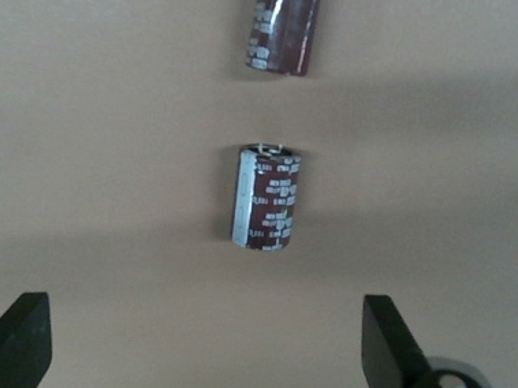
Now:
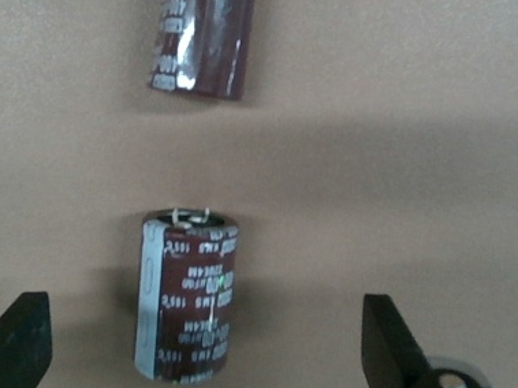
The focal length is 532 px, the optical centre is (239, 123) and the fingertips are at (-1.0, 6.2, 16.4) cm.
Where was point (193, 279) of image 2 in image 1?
[272, 187]
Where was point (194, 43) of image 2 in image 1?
[279, 40]
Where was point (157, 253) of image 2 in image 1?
[251, 170]
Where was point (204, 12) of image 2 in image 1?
[286, 21]
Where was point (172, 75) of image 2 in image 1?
[265, 60]
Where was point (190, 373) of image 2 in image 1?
[268, 245]
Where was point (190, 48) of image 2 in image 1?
[276, 43]
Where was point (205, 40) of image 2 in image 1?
[286, 38]
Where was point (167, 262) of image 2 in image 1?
[257, 176]
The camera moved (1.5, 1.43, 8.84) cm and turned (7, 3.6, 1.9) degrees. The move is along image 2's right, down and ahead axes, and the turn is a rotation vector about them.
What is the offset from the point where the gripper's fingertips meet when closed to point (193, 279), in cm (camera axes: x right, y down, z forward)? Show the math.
In image 1: (272, 187)
Lens distortion: small
Without the rotation = (272, 187) rotated by (-7, -3.6, -1.9) degrees = (242, 253)
Parallax in x = 242 - 193 = 49 px
Pixels from centre = 242 - 239 = 3 px
Depth = (focal length * move right - pixels from centre * move ahead) / parallax = (532 * 1.5 - 3 * 8.84) / 49 = (798 - 26.52) / 49 = 771.48 / 49 = 15.7 cm
Right of the camera = (x - centre x) * depth / focal length = (193 - 239) * 15.7 / 532 = -1.4 cm
Down from the camera = (y - centre y) * depth / focal length = (279 - 123) * 15.7 / 532 = 4.6 cm
From the fingertips = (right, down, depth) - fingertips = (-1.4, 4.6, 15.7) - (-1.0, 6.2, 16.4) = (-0.4, -1.6, -0.7) cm
If I closed now, would that point be between the fingertips? maybe
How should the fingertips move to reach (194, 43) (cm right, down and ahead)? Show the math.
In image 1: (279, 40)
Lens distortion: small
Without the rotation = (279, 40) rotated by (-7, -3.6, -1.9) degrees = (244, 105)
Parallax in y = 105 - 43 = 62 px
Pixels from centre = 105 - 123 = -18 px
Depth = (focal length * move down - pixels from centre * move ahead) / parallax = (532 * 1.43 - (-18) * 8.84) / 62 = (760.76 - (-159.12)) / 62 = 919.88 / 62 = 14.8 cm
Right of the camera = (x - centre x) * depth / focal length = (194 - 239) * 14.8 / 532 = -1.3 cm
Down from the camera = (y - centre y) * depth / focal length = (43 - 123) * 14.8 / 532 = -2.2 cm
From the fingertips = (right, down, depth) - fingertips = (-1.3, -2.2, 14.8) - (-1.0, 6.2, 16.4) = (-0.3, -8.4, -1.6) cm
If I closed now, would that point be between the fingertips? no
